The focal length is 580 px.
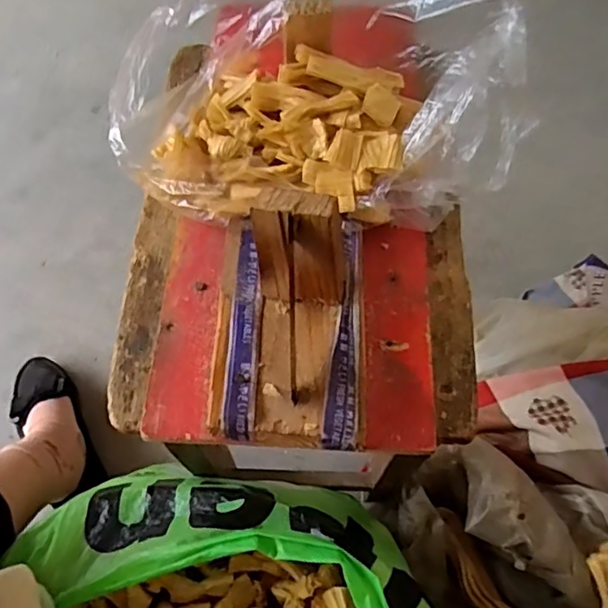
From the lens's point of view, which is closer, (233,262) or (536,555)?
(233,262)

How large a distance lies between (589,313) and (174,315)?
0.470 m

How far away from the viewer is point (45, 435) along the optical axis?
0.676 metres

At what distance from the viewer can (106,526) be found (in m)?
0.486

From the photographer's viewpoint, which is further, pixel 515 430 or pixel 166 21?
pixel 515 430

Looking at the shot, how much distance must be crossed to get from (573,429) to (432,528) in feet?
0.549

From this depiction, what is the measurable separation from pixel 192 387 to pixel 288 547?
0.555ft

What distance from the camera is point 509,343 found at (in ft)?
2.106

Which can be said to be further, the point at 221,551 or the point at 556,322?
the point at 556,322

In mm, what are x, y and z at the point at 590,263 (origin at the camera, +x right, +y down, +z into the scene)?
(395, -56, 801)

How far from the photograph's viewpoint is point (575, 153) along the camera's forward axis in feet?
3.548

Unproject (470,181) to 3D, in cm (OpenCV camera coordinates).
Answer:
(26.5, -19.5, 92.0)

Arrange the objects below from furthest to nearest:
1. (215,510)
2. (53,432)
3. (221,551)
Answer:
1. (53,432)
2. (215,510)
3. (221,551)

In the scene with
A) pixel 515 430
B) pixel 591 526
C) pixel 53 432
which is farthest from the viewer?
pixel 53 432

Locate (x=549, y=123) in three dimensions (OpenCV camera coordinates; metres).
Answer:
(0.466, -0.343, 1.102)

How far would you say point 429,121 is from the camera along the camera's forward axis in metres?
0.362

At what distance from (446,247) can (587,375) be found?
299 millimetres

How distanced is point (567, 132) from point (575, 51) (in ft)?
0.595

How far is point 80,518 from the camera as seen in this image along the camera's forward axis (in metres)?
0.490

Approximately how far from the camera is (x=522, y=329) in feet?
2.118

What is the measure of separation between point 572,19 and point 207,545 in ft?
3.911

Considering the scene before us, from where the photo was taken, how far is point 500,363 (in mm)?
633

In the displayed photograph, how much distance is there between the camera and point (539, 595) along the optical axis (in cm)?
56.2
